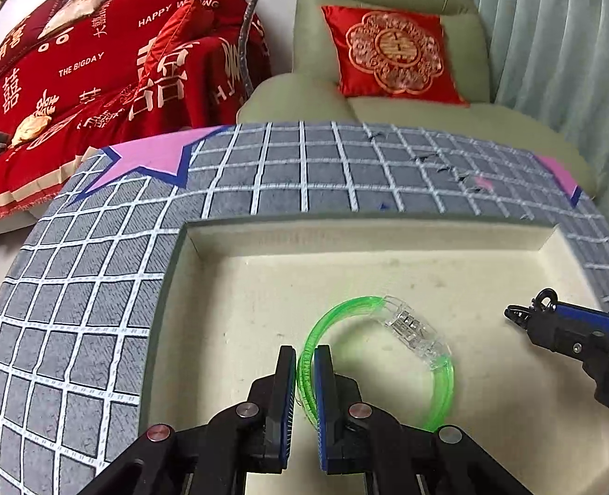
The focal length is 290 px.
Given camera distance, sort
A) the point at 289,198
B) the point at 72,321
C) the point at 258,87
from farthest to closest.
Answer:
the point at 258,87 → the point at 289,198 → the point at 72,321

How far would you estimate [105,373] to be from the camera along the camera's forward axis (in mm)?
129

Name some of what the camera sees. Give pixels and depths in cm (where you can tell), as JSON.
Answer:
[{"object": "green bracelet", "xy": [441, 393]}, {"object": "cream tray", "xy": [257, 297], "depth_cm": 16.3}, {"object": "red bedspread", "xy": [84, 83]}]

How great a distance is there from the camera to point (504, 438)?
0.330ft

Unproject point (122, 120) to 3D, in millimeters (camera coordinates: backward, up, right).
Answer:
(-644, 377, -510)

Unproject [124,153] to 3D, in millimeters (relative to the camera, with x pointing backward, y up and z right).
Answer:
(-311, 131, -235)

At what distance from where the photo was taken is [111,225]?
216 millimetres

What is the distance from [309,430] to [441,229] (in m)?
0.146

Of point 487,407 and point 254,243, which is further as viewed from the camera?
point 254,243

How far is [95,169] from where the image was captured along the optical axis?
0.953 ft

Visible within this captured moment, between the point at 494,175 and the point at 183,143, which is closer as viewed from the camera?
the point at 494,175

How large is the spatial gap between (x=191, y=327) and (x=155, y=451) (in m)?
0.098

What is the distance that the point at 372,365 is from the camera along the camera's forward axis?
0.135 m

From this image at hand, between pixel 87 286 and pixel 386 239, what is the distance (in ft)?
0.718

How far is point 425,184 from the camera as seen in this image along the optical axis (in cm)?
24.7

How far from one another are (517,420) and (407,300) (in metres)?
0.103

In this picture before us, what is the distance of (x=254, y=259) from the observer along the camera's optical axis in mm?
182

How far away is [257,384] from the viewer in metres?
0.091
